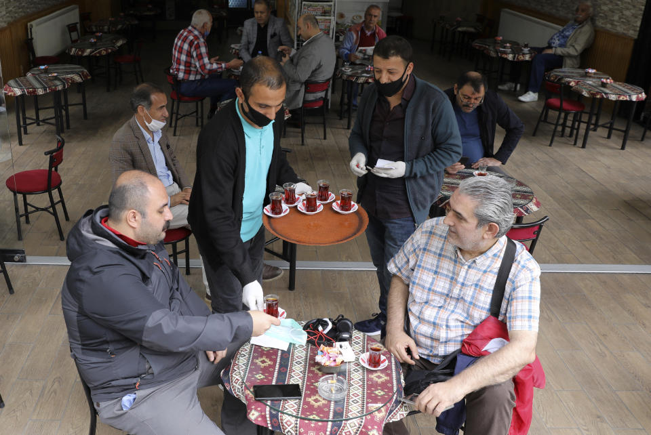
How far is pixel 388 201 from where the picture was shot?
129 inches

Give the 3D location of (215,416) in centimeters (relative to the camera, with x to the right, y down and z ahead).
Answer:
(-57, 104, 297)

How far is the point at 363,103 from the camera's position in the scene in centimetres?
335

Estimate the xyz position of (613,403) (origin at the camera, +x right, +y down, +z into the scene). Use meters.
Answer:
(1.60, 1.04, 3.17)

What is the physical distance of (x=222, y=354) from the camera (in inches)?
97.0

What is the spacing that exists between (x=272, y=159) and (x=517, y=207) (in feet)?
5.86

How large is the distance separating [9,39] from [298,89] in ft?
15.3

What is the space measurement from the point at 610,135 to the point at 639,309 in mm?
4532

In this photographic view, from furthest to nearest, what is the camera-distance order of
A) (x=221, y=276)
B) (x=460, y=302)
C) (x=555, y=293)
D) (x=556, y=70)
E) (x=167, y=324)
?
(x=556, y=70)
(x=555, y=293)
(x=221, y=276)
(x=460, y=302)
(x=167, y=324)

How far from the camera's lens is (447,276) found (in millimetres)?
2443

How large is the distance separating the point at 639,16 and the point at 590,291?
607 cm

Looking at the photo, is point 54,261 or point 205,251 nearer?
point 205,251

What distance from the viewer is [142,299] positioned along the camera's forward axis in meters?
2.03

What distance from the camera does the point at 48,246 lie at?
4.49 metres

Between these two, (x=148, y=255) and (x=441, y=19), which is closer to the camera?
(x=148, y=255)

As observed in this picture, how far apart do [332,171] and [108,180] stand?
2.35 meters

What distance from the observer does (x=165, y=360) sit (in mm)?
2236

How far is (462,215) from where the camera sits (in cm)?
228

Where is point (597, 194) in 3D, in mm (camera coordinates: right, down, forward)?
(2880, -247, 6016)

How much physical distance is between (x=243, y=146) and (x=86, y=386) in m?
1.19

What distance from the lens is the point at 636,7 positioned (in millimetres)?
8484

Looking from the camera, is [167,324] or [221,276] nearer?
[167,324]

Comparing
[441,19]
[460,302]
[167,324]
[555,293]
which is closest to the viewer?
[167,324]
